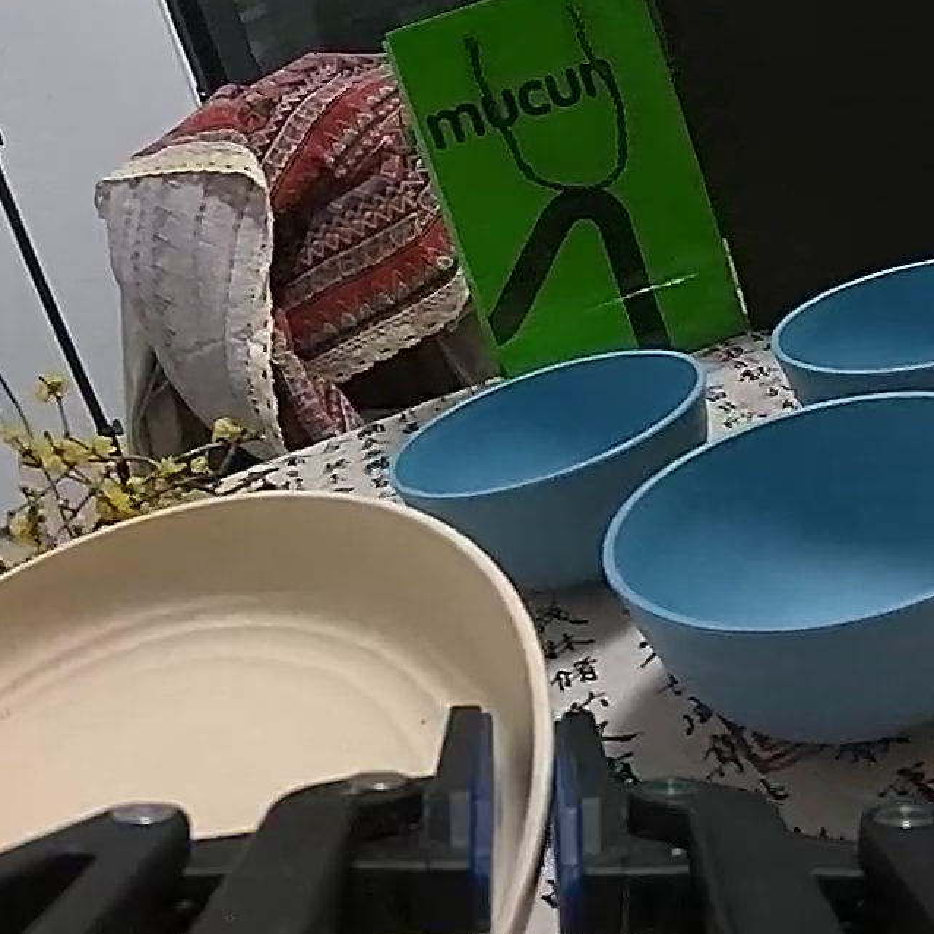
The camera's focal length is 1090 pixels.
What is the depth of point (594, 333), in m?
0.746
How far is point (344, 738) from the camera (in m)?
0.185
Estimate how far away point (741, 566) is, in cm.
40.0
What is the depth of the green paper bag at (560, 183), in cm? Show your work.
Physical size ≈ 17.2 cm
Endpoints: (449, 221), (690, 141)
Size in pixels = sqrt((690 - 449)^2 + (221 - 141)^2) = 254 px
Distance = focal length * physical size / size in pixels = 1090 * 17.2 / 254 = 73.8 cm
